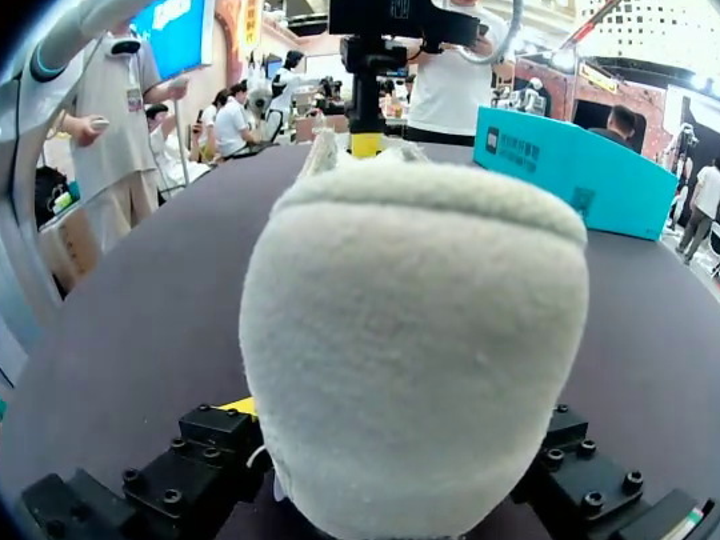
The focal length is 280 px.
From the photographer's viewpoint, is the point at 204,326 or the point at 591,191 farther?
the point at 591,191

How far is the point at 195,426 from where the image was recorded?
2.46 inches

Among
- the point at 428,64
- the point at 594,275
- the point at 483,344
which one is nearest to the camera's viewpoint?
the point at 483,344

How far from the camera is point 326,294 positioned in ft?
0.139

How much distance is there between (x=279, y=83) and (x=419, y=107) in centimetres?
208.9

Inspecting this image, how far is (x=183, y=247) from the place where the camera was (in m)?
0.280

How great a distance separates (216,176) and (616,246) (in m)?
0.760

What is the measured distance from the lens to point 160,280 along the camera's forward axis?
0.228 metres

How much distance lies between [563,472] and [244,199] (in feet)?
1.459

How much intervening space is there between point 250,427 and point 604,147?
1.445 feet

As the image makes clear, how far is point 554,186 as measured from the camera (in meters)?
0.302

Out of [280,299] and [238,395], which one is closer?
[280,299]

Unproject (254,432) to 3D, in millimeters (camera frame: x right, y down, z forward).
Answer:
(-35, 50, 73)

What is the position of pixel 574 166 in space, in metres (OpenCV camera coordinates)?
(0.266, -0.140, 0.262)

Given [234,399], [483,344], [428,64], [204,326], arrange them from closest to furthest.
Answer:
[483,344] < [234,399] < [204,326] < [428,64]

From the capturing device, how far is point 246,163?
631 mm

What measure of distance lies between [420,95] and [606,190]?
0.916m

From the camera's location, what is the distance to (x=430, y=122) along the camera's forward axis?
0.991 metres

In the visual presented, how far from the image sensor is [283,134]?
10.256 feet

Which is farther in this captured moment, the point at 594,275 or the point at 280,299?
the point at 594,275

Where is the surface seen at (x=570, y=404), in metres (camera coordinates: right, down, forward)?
(0.118, 0.075, 0.112)

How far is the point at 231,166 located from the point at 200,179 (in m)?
0.099

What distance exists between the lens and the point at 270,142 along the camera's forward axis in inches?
115.17
